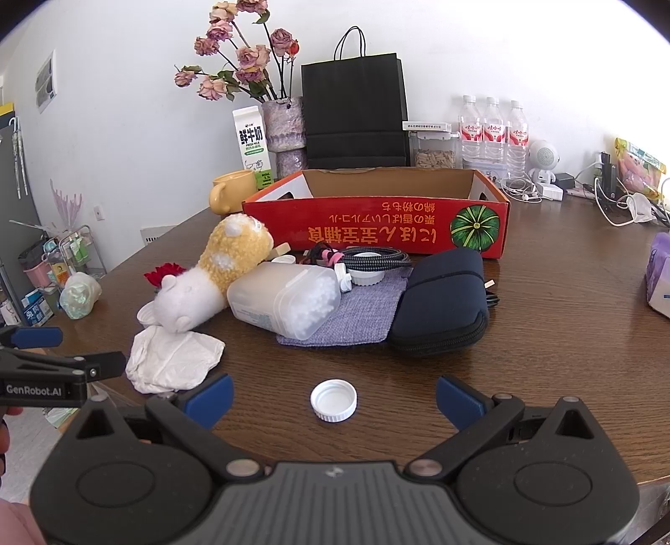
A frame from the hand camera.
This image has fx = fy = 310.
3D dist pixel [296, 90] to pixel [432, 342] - 0.845 m
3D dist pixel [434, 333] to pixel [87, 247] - 1.976 m
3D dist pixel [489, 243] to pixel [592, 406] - 0.219 m
